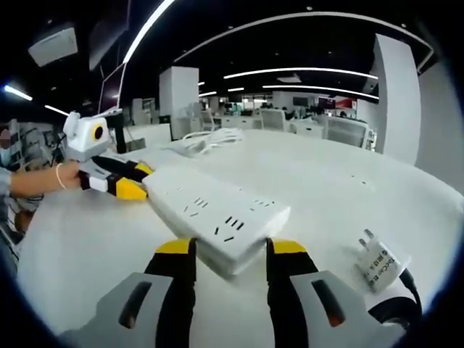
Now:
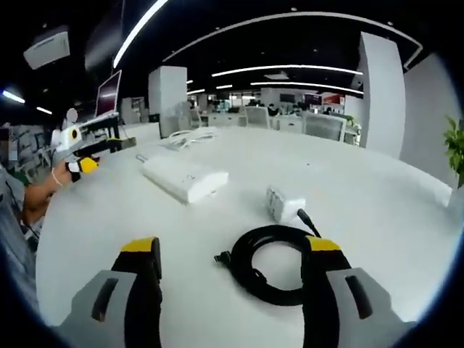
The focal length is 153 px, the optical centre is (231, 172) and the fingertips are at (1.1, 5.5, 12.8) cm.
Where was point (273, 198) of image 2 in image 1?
[384, 260]
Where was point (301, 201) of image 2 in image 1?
[409, 259]
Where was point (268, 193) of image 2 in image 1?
[374, 252]
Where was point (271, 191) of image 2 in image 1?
[382, 250]
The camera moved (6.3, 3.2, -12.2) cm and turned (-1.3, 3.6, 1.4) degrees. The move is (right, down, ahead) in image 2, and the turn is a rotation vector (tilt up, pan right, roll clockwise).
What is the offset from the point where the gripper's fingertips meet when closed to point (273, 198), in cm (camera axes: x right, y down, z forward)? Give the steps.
Same point in image 1: (384, 260)
Lens distortion: too large to triangulate
Depth ≈ 18.7 cm
Right of the camera ≈ 5.4 cm
Down from the camera ≈ 3.3 cm
Offset = (right, down, depth) − fingertips = (5.4, 3.3, 18.7) − (1.1, 5.5, 12.8) = (4.3, -2.2, 5.9) cm
Between the fingers? no
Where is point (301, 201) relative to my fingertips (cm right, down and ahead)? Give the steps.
Same point in image 1: (409, 259)
Lens distortion: too large to triangulate
Depth ≈ 16.9 cm
Right of the camera ≈ 8.6 cm
Down from the camera ≈ 3.5 cm
Offset = (right, down, depth) − fingertips = (8.6, 3.5, 16.9) − (1.1, 5.5, 12.8) = (7.5, -2.0, 4.1) cm
Between the fingers? no
